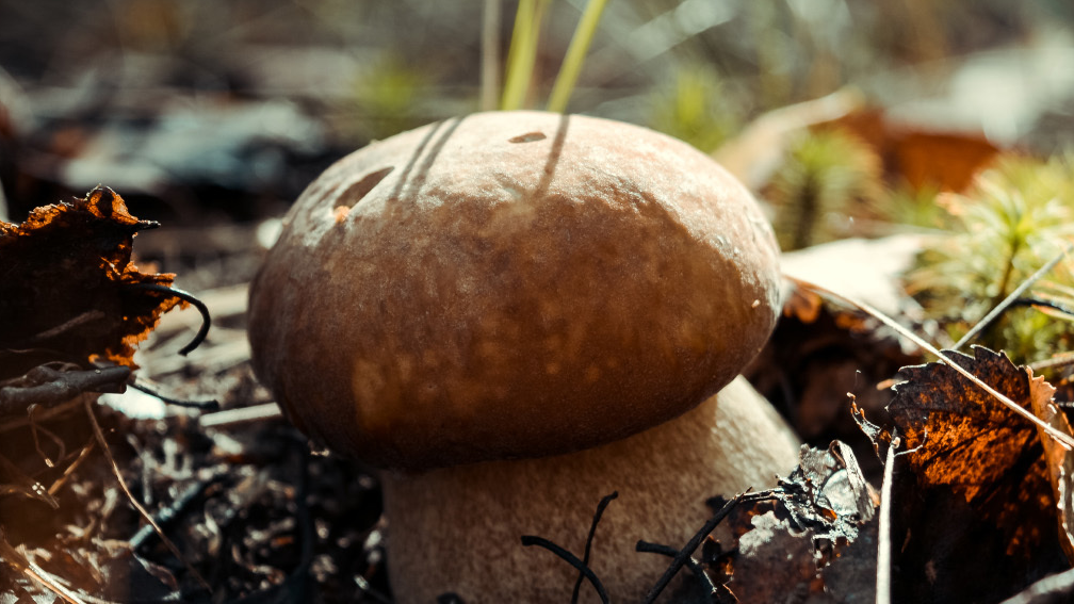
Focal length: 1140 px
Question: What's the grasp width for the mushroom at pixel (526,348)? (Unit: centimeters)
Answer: It's about 7 cm across.

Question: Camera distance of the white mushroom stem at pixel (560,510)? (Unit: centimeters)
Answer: 17 cm.

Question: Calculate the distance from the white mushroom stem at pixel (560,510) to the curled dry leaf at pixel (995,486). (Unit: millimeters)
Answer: Approximately 64 mm.

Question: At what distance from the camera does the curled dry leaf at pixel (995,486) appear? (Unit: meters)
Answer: 0.15 m, roughly.

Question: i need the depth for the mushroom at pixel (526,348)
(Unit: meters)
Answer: 0.15 m.

